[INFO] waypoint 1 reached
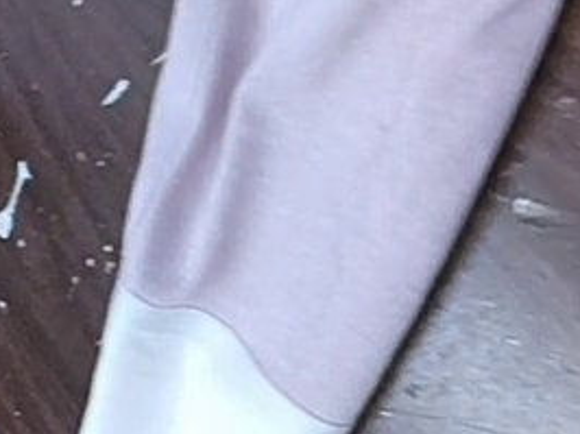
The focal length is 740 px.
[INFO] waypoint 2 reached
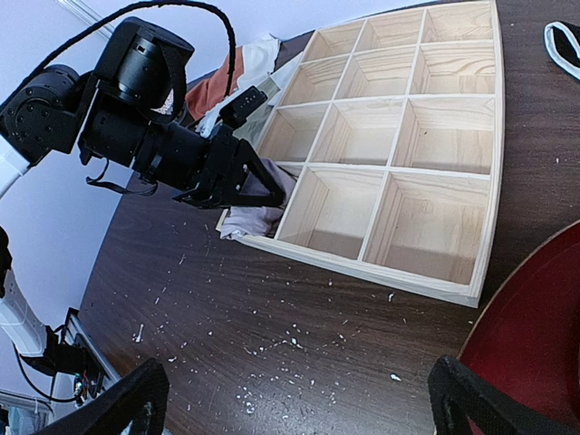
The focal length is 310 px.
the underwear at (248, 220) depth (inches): 12.3
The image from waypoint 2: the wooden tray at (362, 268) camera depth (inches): 8.4
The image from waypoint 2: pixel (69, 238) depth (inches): 25.0
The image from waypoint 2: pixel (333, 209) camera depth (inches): 12.4
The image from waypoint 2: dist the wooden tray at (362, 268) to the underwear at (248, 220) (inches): 5.6
